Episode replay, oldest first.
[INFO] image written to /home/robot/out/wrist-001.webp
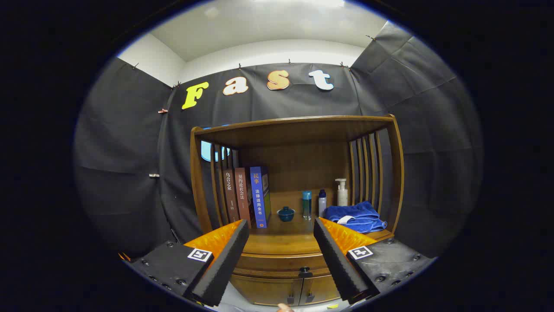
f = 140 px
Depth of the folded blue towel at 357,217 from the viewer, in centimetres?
36.9
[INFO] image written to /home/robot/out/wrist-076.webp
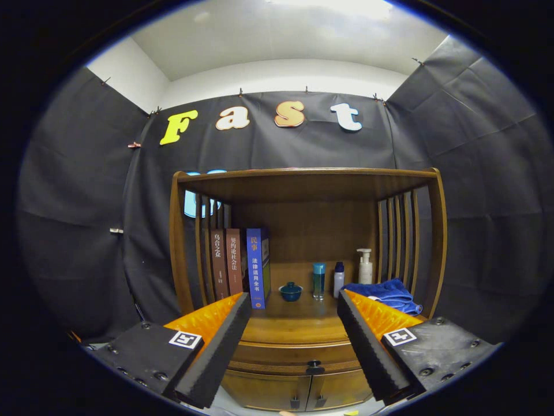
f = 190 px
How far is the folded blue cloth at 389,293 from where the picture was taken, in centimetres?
36.0
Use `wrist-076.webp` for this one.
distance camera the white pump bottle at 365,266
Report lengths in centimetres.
56.6
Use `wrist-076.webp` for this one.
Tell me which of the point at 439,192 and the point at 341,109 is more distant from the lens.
point at 341,109
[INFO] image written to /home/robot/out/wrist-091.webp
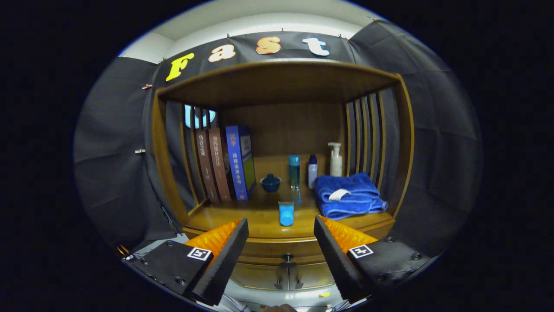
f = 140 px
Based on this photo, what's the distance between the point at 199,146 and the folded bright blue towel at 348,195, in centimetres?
46.0
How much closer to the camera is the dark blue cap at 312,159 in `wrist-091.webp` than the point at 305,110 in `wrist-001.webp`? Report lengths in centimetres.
38.7
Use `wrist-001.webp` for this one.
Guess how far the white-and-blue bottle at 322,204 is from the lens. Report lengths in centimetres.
58.3
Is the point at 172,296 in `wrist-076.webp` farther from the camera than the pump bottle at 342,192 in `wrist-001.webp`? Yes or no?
Yes
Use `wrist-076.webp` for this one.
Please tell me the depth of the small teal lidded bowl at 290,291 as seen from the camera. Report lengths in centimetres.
54.3
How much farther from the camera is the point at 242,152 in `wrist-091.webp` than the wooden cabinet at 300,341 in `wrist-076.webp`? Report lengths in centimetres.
14.8
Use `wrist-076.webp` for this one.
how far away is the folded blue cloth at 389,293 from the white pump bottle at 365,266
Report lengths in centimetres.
20.8
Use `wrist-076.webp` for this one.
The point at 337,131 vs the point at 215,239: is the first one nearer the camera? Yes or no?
No
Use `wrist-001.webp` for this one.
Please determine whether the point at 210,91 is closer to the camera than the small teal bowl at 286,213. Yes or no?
No
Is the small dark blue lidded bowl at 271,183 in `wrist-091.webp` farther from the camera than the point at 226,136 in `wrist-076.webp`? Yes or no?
No
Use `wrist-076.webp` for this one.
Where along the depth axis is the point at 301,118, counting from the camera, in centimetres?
97.0
